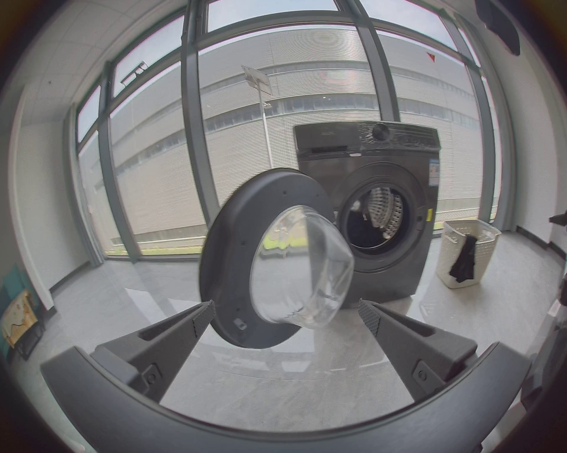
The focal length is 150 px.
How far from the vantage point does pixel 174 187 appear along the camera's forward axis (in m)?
1.219

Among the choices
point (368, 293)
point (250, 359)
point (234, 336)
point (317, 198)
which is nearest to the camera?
point (234, 336)

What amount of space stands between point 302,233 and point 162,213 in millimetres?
1649

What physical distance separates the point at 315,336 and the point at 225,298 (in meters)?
0.584

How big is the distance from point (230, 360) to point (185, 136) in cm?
154.6

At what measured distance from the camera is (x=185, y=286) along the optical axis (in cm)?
107.0

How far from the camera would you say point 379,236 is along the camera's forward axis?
0.611m

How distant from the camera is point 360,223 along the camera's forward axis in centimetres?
58.4

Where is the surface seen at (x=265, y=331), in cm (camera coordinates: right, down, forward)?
(-3.8, 23.1, 29.6)

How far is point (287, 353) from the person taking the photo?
537 mm

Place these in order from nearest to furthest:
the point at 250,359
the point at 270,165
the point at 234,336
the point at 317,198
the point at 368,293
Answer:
the point at 234,336, the point at 317,198, the point at 250,359, the point at 368,293, the point at 270,165

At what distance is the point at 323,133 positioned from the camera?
1.438 feet

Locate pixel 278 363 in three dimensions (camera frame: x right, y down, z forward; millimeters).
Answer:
(-19, 561, 498)

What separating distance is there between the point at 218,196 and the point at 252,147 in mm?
501

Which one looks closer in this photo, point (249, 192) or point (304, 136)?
point (249, 192)

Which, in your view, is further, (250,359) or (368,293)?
(368,293)

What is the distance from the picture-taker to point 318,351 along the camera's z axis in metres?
0.524

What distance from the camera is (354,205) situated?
54.8 cm

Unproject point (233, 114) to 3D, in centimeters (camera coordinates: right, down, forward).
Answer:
(-38.9, -88.1, 101.2)

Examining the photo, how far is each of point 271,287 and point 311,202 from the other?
0.218 m

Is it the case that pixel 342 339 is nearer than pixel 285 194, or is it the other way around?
pixel 285 194

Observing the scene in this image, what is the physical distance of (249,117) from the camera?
1.013m

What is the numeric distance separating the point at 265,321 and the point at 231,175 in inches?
45.31
